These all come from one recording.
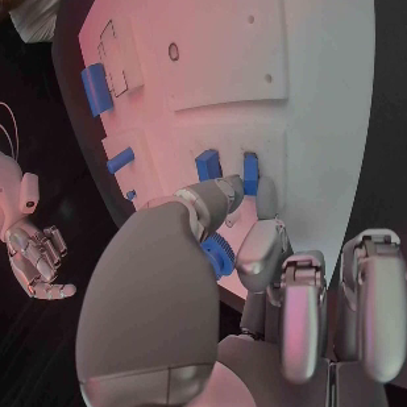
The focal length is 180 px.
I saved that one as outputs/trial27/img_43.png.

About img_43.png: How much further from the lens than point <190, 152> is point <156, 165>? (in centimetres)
Depth difference is 6.6 centimetres.
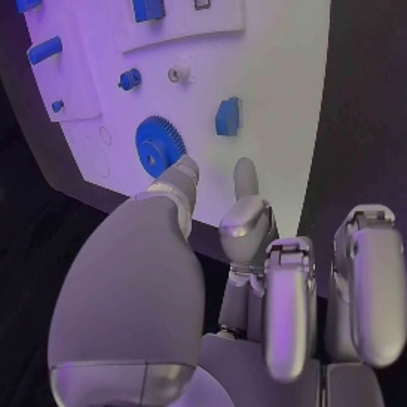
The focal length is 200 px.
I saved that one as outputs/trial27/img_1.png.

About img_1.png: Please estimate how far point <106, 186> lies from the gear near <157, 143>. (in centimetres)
My estimate is 20.3 centimetres.
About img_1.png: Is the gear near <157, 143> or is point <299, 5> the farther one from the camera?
I think the gear near <157, 143>.
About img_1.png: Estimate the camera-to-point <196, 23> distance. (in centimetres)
Around 12.1 centimetres.
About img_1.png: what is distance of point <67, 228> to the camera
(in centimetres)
It's about 91.7 centimetres away.
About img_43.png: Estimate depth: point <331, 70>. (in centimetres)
Estimated at 7.5 centimetres.
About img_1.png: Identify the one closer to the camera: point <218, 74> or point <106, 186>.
Point <218, 74>, I think.
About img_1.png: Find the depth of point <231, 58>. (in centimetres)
13.2 centimetres, roughly.
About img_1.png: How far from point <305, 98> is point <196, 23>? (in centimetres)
Estimated: 8.5 centimetres.
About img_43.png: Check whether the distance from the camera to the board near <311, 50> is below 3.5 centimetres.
no
